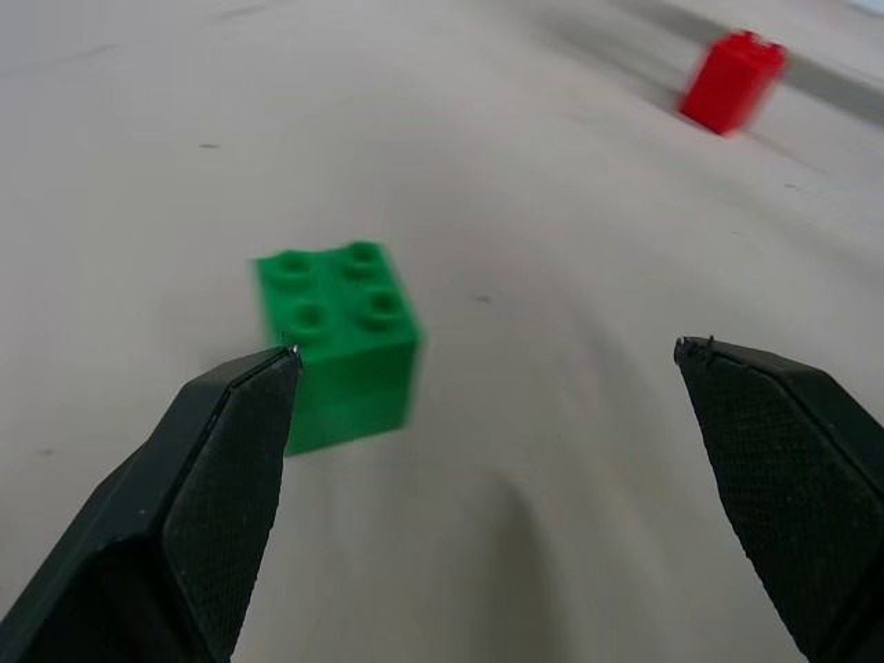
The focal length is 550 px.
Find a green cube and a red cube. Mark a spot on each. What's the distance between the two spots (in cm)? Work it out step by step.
Green cube: pixel (336, 303), depth ≈ 12.4 cm
Red cube: pixel (741, 68), depth ≈ 27.1 cm
Offset across the image ≈ 21.2 cm
Depth offset = 27.1 − 12.4 = 14.7 cm
Total distance = √(offset across the image² + depth offset²) = √(21.2² + 14.7²) = 25.8 cm
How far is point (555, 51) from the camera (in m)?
0.325
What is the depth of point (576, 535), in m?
0.128
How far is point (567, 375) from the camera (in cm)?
15.9
